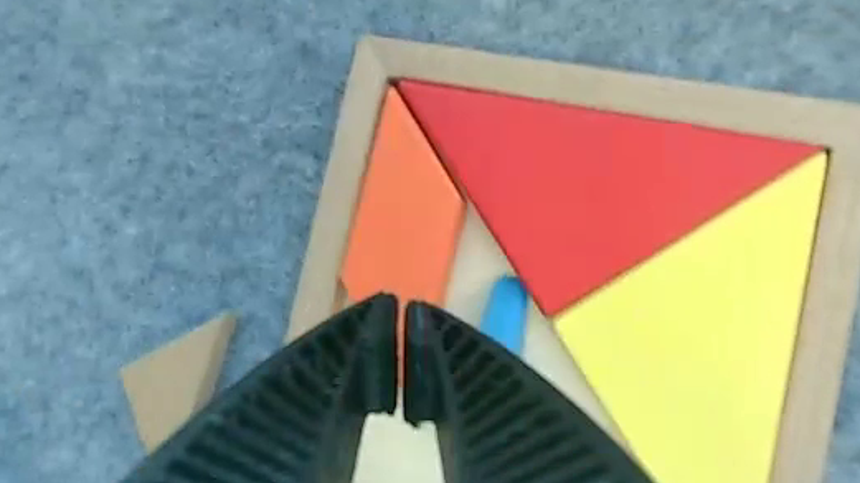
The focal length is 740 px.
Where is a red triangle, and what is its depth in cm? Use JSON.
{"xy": [583, 180], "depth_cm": 16.6}
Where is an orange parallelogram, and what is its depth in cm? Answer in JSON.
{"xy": [405, 220], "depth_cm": 17.6}
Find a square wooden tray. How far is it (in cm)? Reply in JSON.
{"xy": [609, 88], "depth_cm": 16.8}
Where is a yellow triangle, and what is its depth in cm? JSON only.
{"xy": [692, 350], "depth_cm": 15.5}
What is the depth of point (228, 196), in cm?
20.0
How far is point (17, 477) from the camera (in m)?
0.204
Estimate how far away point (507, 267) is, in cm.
17.5
